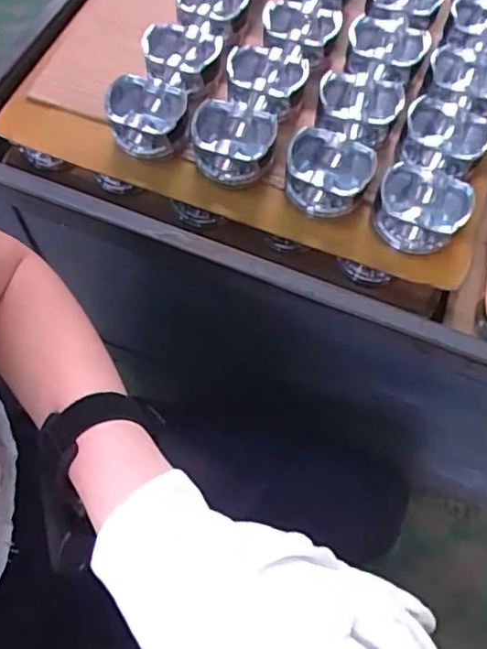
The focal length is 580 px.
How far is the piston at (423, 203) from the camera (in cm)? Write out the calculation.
Edges: (378, 187), (470, 217)
True size: about 9.1 cm
Apparent size = sqrt((470 - 378)^2 + (217 - 187)^2) = 97 px
Depth = focal length * true size / apparent size = 580 * 9.1 / 97 = 54.4 cm
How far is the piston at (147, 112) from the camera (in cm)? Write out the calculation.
Edges: (147, 76), (147, 160)
True size: about 8.5 cm
Apparent size = 160 - 76 = 84 px
Depth = focal length * true size / apparent size = 580 * 8.5 / 84 = 58.7 cm
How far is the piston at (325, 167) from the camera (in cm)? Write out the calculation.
Edges: (285, 172), (375, 172)
True size: about 8.8 cm
Apparent size = 375 - 285 = 90 px
Depth = focal length * true size / apparent size = 580 * 8.8 / 90 = 56.7 cm
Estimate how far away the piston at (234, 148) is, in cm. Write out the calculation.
Edges: (234, 102), (234, 187)
True size: about 8.5 cm
Apparent size = 187 - 102 = 85 px
Depth = focal length * true size / apparent size = 580 * 8.5 / 85 = 58.0 cm
